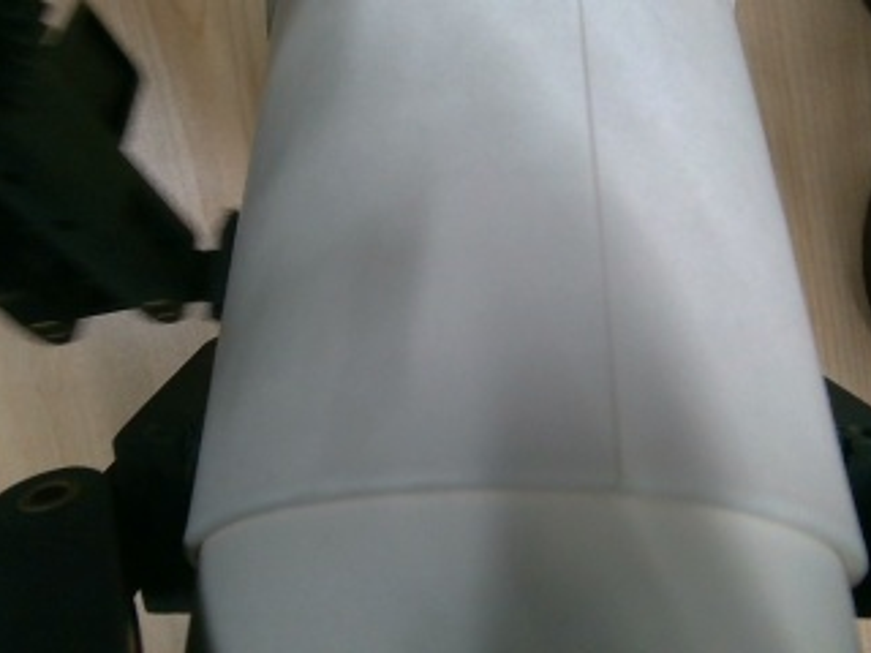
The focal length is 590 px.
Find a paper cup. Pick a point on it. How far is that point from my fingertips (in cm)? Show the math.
Where the fingertips would meet: at (478, 360), depth ≈ 11.2 cm
Paper cup: at (523, 273), depth ≈ 6.1 cm
Forward = object depth - fingertip depth = 6.1 - 11.2 = -5.1 cm
Right of the fingertips ≈ 0.1 cm
Down from the fingertips ≈ -1.2 cm
Straight-line distance = √(forward² + right² + down²) = √((-5.1)² + 0.1² + (-1.2)²) = 5.2 cm
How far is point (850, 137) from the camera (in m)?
0.181
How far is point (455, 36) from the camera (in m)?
0.071
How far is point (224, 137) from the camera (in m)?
0.187
